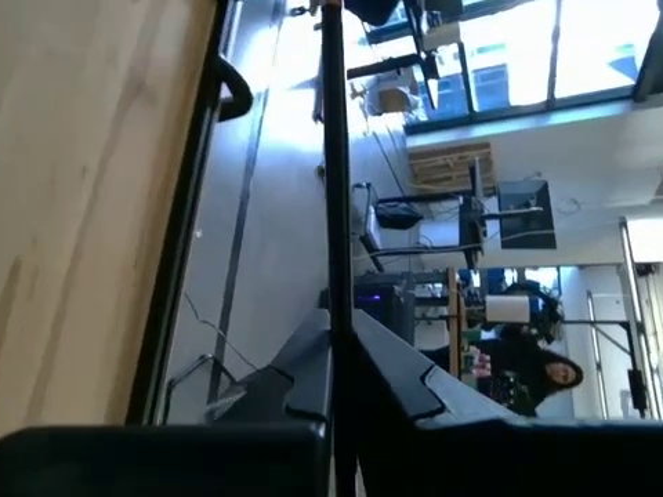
| camera range to pixel (x=502, y=84) | 4.76 m |
| pixel (x=462, y=144) rearward offset from pixel (x=257, y=29) | 2.67 m |
| camera-to-pixel (x=301, y=145) distance | 2.85 m |
| pixel (x=571, y=32) vs pixel (x=333, y=330) nearer | pixel (x=333, y=330) |
